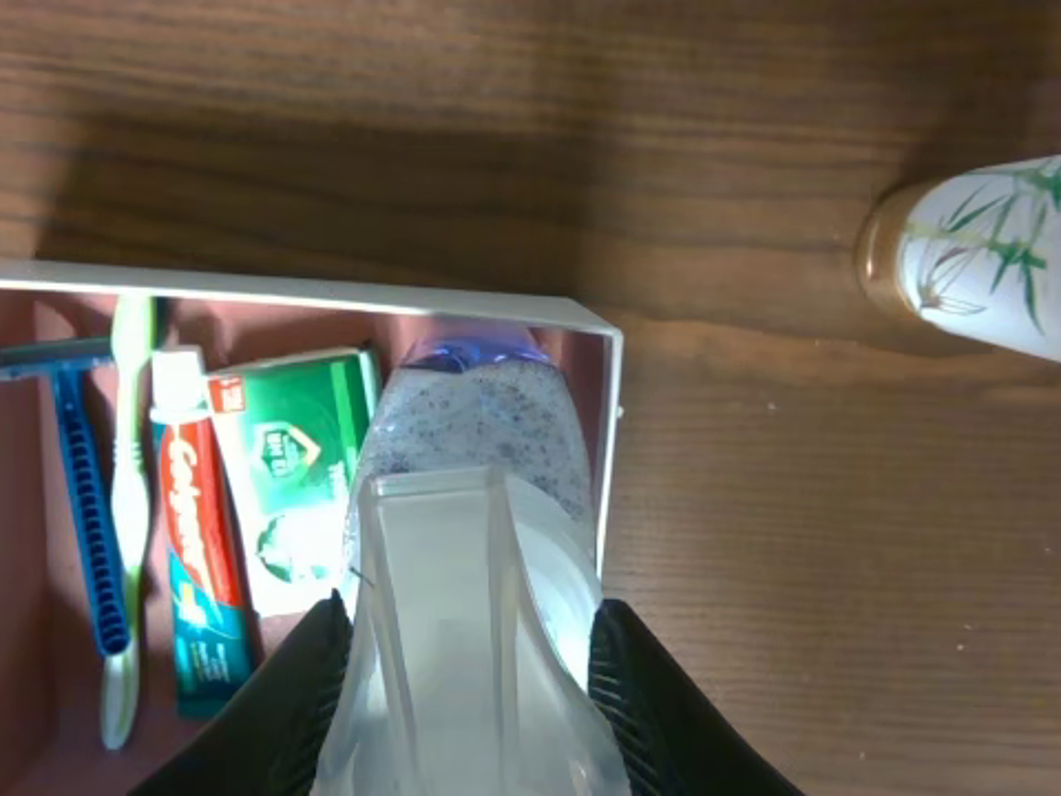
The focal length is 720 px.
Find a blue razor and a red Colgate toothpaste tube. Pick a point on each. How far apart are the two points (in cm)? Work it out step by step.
Blue razor: pixel (60, 361), depth ≈ 23.4 cm
Red Colgate toothpaste tube: pixel (211, 662), depth ≈ 26.8 cm
Gap in the image plane ≈ 11.7 cm
Depth gap = 26.8 - 23.4 = 3.4 cm
Distance = √(gap in the image plane² + depth gap²) = √(11.7² + 3.4²) = 12.2 cm
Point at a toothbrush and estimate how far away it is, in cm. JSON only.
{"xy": [133, 321], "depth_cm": 23.5}
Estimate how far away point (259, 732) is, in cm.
6.4
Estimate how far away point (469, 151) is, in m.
0.24
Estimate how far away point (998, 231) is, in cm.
18.0
